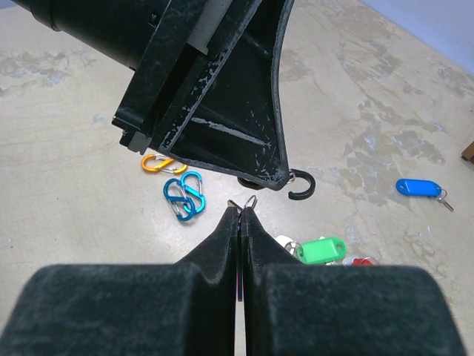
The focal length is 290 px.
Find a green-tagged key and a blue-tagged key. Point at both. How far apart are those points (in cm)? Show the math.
Green-tagged key: pixel (324, 250), depth ~ 27.6 cm
Blue-tagged key: pixel (409, 187), depth ~ 31.8 cm
Gap across the image ~ 12.1 cm
Depth gap = 31.8 - 27.6 = 4.2 cm
Distance = sqrt(gap across the image**2 + depth gap**2) = sqrt(12.1**2 + 4.2**2) = 12.8 cm
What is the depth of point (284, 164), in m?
0.166
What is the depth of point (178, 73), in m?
0.114
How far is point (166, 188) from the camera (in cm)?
30.8
